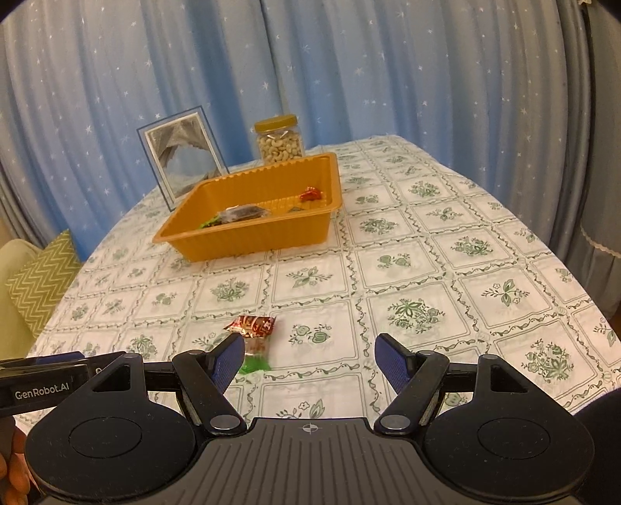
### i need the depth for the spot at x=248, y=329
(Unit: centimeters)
26.4 cm.

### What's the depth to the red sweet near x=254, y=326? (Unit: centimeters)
26.6 cm.

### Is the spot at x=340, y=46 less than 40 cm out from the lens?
No.

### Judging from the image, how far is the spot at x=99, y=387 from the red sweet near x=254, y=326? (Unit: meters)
0.204 m.

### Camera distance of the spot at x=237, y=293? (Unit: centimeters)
33.8 cm.

